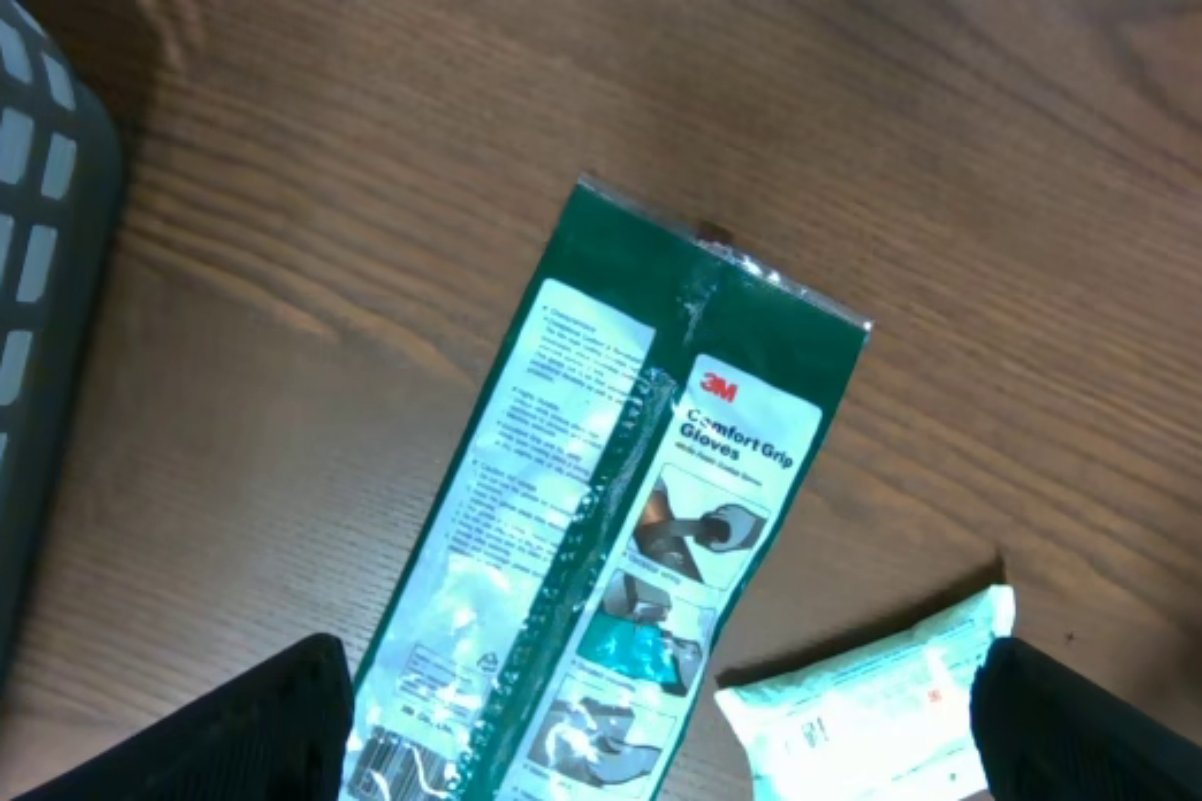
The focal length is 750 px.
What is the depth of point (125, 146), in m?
0.301
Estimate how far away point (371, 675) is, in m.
0.314
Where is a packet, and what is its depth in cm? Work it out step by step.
Position in the image: (664, 390)
Edges: (441, 494), (724, 623)
Size in pixels = sqrt((724 - 441)^2 + (623 - 494)^2) = 311 px
Real size: about 13.0 cm
Depth = focal length * real size / size in pixels = 750 * 13.0 / 311 = 31.4 cm
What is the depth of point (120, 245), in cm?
30.2
